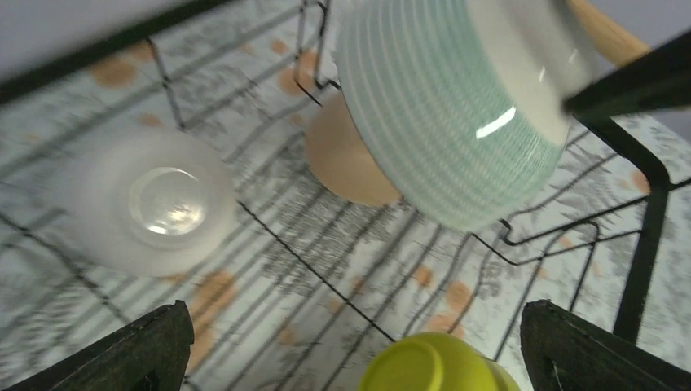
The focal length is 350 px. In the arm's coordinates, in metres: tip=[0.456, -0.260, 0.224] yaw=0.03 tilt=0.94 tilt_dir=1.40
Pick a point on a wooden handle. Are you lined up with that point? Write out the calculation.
Wooden handle: pixel (620, 46)
Where the gripper would land if lowered vertically: (282, 358)
Gap right in the picture ~ 0.188 m
Gap up in the picture ~ 0.180 m
Picture right, in the arm's axes = (cos(yaw), sin(yaw)) = (cos(0.03), sin(0.03)) = (1.000, 0.030)
Picture up, in the arm's axes = (-sin(yaw), cos(yaw)) = (-0.030, 1.000)
Move = gap right * picture right + gap up * picture up = 0.188 * (1.000, 0.030) + 0.180 * (-0.030, 1.000) = (0.183, 0.186) m
New position = tip + move = (0.456, -0.260) + (0.183, 0.186) = (0.639, -0.074) m
Length of the move = sqrt(0.183**2 + 0.186**2) = 0.261 m
Lined up (within 0.02 m)? 0.261 >= 0.02, so no
